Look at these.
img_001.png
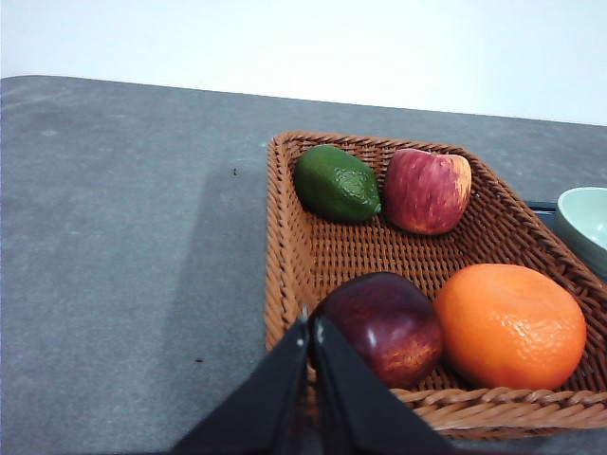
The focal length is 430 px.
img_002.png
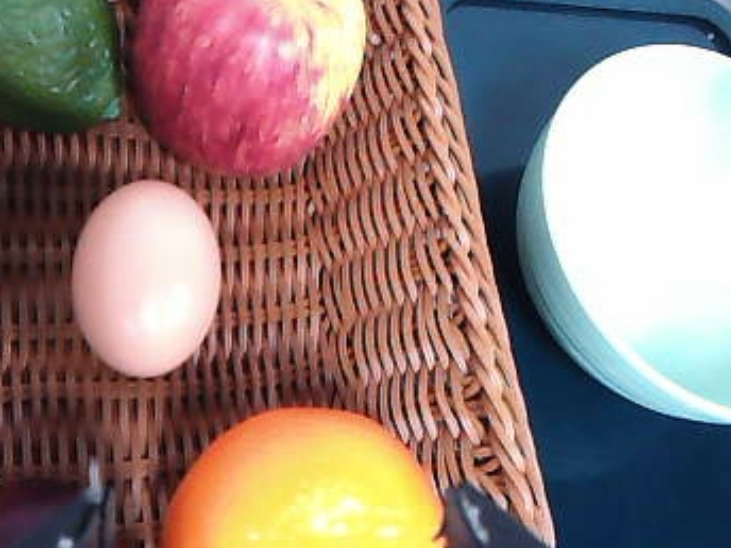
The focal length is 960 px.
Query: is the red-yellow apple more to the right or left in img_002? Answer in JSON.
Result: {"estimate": "left"}
